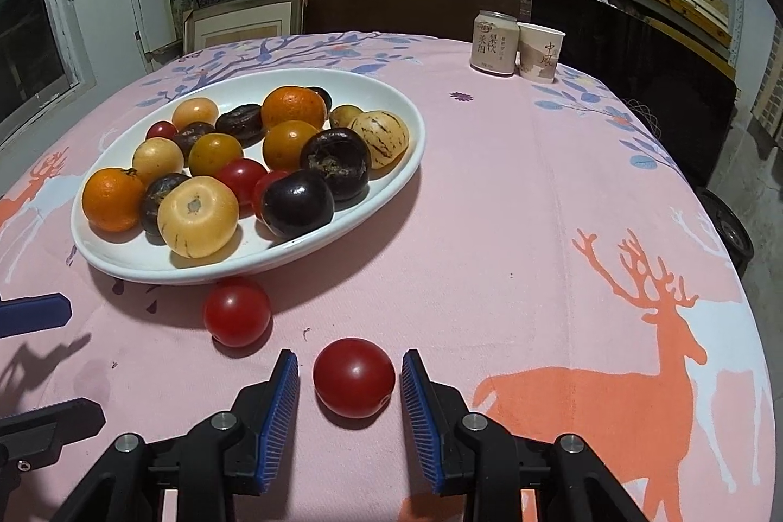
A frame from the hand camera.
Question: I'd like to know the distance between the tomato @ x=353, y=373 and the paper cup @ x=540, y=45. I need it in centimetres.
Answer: 47.5 centimetres

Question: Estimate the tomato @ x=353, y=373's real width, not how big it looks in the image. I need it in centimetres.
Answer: 2.9 centimetres

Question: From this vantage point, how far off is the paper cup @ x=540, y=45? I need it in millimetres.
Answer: 317 millimetres

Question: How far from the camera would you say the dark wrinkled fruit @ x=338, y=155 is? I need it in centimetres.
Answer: 16.7 centimetres

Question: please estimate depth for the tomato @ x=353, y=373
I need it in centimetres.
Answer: 10.9 centimetres

